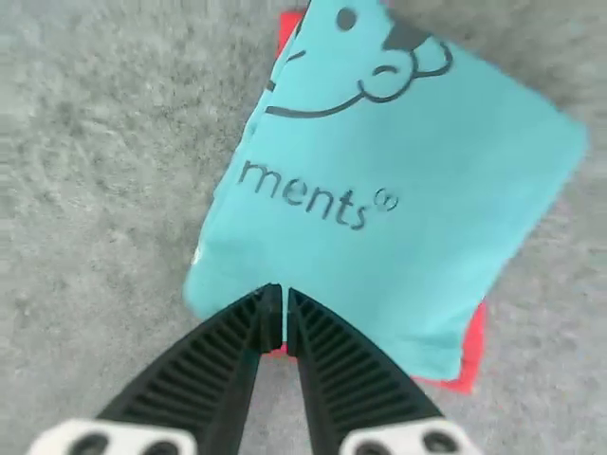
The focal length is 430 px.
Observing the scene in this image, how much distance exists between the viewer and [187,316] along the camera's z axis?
251 millimetres

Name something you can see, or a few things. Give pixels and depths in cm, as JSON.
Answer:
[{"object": "folded teal printed shirt", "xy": [379, 217], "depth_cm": 20.5}, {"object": "folded red shirt", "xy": [469, 351], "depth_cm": 23.4}]

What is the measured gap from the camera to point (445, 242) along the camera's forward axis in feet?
0.686

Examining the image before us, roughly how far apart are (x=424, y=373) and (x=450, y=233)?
0.071 metres

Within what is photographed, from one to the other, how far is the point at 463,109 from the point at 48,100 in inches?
7.99

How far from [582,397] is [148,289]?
29.8cm

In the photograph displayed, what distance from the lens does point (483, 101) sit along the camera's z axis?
198 mm

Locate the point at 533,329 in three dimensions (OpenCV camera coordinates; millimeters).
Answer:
(151, 68, 279)

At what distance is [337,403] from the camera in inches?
3.43

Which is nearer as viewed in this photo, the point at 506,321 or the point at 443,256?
the point at 443,256

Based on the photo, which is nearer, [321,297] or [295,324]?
[295,324]

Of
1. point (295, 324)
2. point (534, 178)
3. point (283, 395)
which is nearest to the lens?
point (295, 324)

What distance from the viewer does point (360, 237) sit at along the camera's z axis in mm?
207

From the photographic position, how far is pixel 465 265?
0.694ft

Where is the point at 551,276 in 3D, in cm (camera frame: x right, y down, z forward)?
(15.8, 3.3, 27.2)

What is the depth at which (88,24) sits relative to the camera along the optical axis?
21.3 centimetres

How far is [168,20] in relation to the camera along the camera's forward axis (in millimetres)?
214

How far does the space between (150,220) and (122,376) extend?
0.097 m
